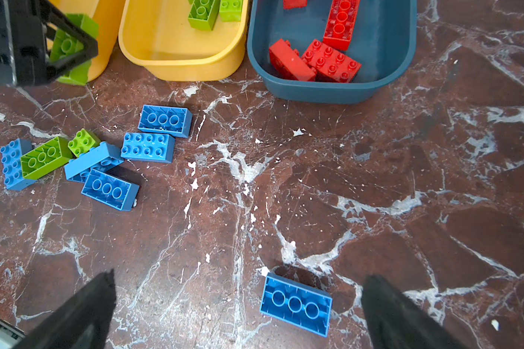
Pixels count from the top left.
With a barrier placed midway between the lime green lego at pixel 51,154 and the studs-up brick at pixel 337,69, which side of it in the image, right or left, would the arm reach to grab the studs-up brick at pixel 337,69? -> Right.
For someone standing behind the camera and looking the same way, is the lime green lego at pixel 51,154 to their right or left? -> Left.
